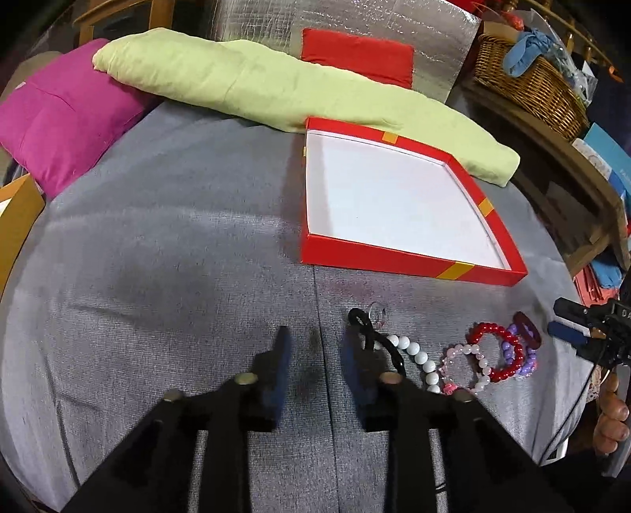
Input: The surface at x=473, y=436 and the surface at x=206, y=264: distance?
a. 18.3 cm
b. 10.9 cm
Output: a
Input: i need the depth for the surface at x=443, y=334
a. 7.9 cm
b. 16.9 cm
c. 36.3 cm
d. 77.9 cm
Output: b
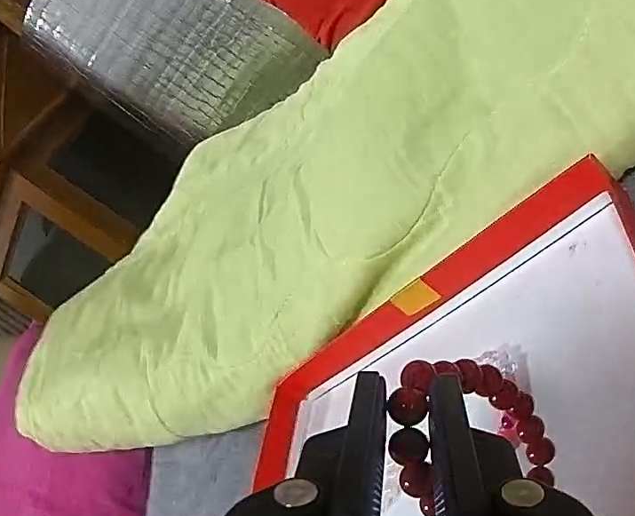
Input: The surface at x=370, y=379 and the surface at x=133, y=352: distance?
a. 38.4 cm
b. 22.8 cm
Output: a
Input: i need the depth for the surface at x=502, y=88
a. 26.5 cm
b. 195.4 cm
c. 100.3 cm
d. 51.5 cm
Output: a
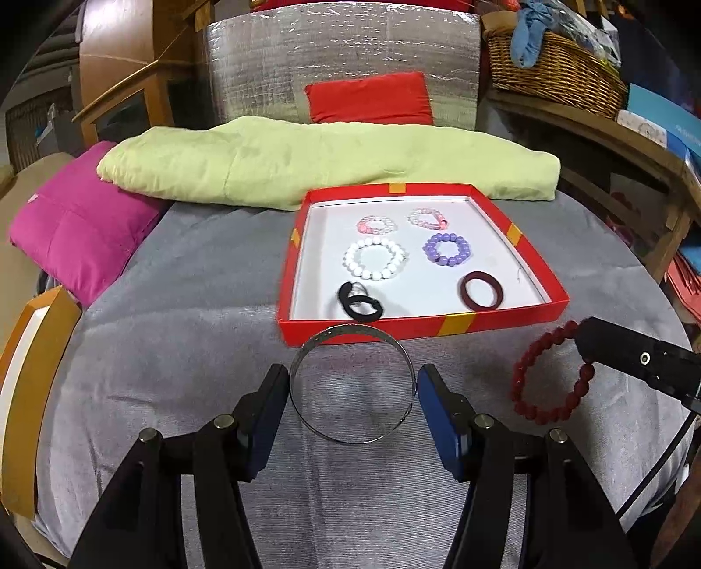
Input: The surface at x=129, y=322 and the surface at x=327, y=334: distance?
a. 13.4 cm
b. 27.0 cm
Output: b
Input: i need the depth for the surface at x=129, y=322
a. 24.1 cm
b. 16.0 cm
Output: a
